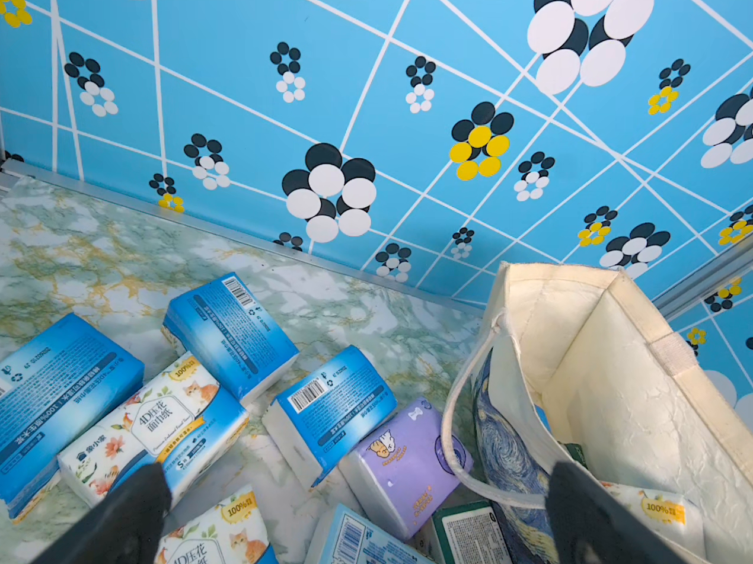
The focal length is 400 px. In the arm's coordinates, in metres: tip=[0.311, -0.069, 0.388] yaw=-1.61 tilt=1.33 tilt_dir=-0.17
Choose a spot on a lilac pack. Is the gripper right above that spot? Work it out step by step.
Lilac pack: pixel (409, 466)
Going straight down, the gripper lands: below the picture
Gap right in the picture ≈ 0.227 m
Gap up in the picture ≈ 0.149 m
Picture right, in the arm's axes = (cos(yaw), sin(yaw)) = (cos(-1.61), sin(-1.61)) = (-0.039, -0.999)
Picture up, in the arm's axes = (-sin(yaw), cos(yaw)) = (0.999, -0.039)
Move = gap right * picture right + gap up * picture up = 0.227 * (-0.039, -0.999) + 0.149 * (0.999, -0.039) = (0.140, -0.233) m
New position = tip + move = (0.311, -0.069) + (0.140, -0.233) = (0.451, -0.302) m
Length of the move = sqrt(0.140^2 + (-0.233)^2) = 0.272 m
Lined up (within 0.02 m)? 0.272 >= 0.02, so no
